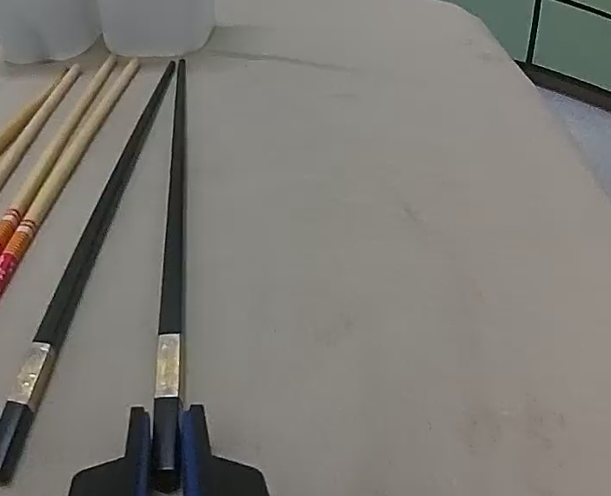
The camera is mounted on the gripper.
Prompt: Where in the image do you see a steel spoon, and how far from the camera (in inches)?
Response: I can't answer that: there isn't a steel spoon in the photo.

Prompt: Locate a black chopstick with one point.
Response: column 171, row 249

